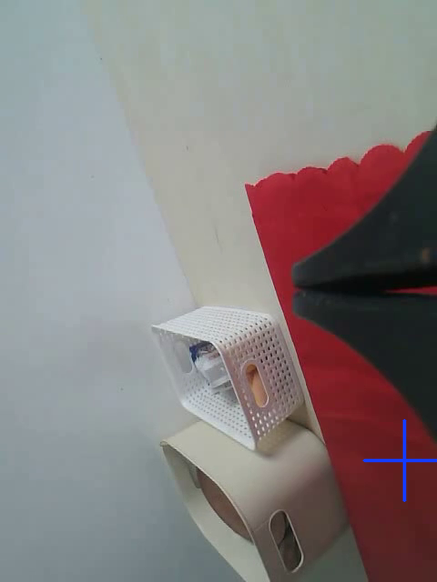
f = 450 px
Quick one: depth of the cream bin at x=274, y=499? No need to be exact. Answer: 51 cm
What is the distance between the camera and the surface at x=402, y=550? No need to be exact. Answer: 49 cm
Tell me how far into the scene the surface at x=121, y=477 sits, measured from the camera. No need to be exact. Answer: 68 cm
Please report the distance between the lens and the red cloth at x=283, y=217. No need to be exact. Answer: 44 cm
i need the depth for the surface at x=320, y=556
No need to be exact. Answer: 55 cm
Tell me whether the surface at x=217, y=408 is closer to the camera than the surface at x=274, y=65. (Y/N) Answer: N
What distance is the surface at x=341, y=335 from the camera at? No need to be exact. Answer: 9 cm
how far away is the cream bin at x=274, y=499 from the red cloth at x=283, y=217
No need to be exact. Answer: 32 cm
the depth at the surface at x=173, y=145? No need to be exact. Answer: 59 cm
